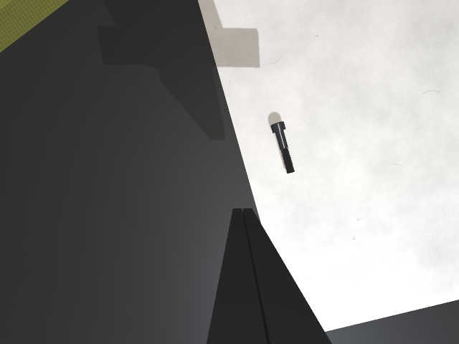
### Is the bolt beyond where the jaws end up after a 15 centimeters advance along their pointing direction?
No.

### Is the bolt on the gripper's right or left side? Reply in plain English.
Going by the photo, right.

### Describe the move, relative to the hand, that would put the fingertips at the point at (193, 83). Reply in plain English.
You'd move 4.1 centimeters to the left, 8.6 centimeters up and 9.2 centimeters forward.

